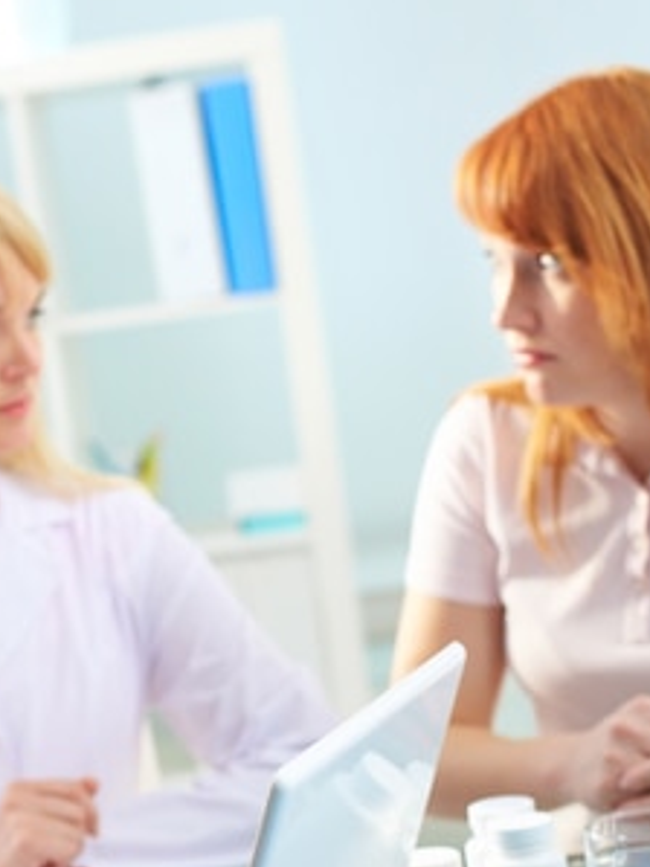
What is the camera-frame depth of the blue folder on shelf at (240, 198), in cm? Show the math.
Opposite edges: (221, 79), (254, 292)
True span across the view ≈ 39.9 cm
Span in the image = √((254 - 221)² + (292 - 79)²) = 216 px
Focal length ≈ 2150 px
Depth = focal length · true span / span in the image = 2150 · 39.9 / 216 = 397.2 cm
